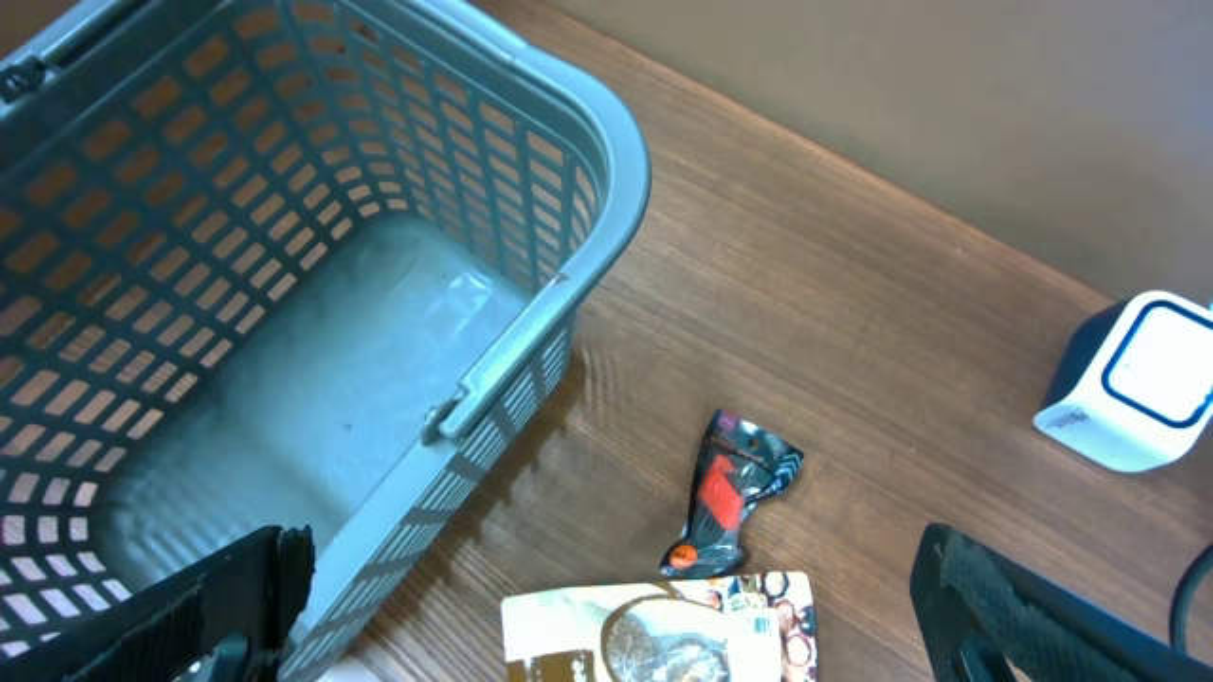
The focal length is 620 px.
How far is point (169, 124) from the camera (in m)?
0.383
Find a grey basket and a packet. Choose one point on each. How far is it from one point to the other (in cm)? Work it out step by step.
Grey basket: at (326, 186), depth: about 52.4 cm
Packet: at (747, 466), depth: about 49.8 cm
Gap in the image plane: about 42.4 cm
Depth gap = 52.4 - 49.8 = 2.6 cm
Distance = sqrt(gap in the image plane^2 + depth gap^2) = sqrt(42.4^2 + 2.6^2) = 42.5 cm
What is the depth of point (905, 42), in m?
0.508
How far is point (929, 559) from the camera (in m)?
0.090
